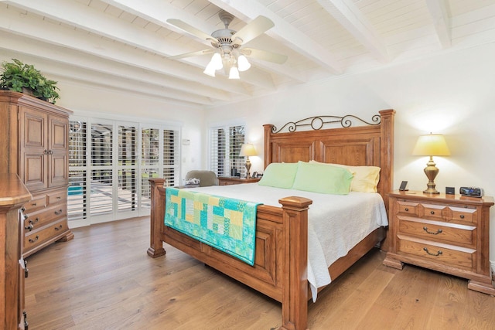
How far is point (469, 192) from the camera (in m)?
2.459
